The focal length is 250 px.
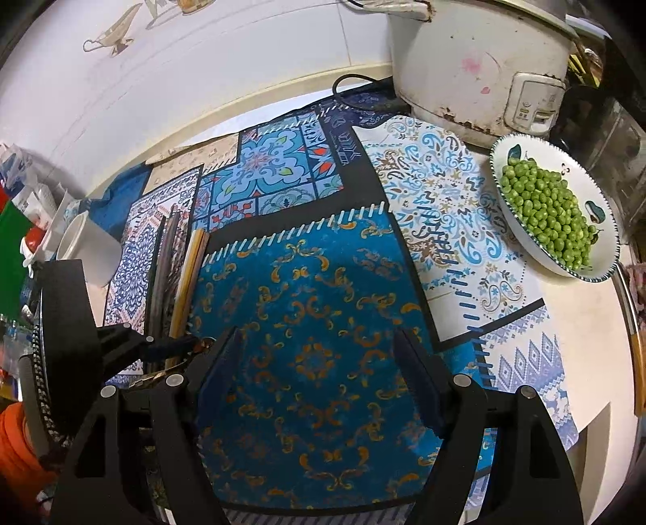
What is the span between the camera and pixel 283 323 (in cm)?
20.3

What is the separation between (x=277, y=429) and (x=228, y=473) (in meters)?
0.07

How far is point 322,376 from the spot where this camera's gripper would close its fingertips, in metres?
0.07

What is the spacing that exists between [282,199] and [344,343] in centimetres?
16.6

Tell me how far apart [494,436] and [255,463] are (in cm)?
19.3

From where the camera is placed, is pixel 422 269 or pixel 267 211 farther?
pixel 267 211

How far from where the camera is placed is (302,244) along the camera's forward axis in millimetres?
233

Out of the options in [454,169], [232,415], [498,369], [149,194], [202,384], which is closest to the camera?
[202,384]

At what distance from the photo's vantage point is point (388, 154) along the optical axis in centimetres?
25.0

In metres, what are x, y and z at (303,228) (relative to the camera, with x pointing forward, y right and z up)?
(0.240, -0.012, 0.037)

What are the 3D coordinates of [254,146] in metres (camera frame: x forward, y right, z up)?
(0.327, -0.089, 0.176)

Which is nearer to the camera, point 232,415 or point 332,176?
point 232,415

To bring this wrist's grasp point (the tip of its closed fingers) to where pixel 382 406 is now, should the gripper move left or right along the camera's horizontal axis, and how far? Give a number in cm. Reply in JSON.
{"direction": "right", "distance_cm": 4.8}

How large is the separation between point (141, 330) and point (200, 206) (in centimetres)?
17.5

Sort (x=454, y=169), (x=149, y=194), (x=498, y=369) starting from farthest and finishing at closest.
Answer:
(x=149, y=194) > (x=454, y=169) > (x=498, y=369)

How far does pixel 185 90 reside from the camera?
0.31m

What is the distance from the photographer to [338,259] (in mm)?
219

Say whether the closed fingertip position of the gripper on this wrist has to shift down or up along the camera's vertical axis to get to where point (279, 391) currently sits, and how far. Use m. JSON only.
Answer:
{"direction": "down", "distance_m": 0.062}

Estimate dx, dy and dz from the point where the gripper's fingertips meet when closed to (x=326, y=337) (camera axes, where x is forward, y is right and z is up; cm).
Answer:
(6.1, 0.7, -1.9)

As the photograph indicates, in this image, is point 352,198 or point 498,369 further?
point 352,198

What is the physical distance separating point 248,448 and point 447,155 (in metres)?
0.34

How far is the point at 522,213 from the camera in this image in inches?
6.39

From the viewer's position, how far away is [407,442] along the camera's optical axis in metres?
0.14

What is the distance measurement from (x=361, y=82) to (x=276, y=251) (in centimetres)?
33.2

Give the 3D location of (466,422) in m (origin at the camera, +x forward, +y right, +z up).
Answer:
(0.052, 0.044, -0.045)

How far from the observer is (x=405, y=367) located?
0.10 meters

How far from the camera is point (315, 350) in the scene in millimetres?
188
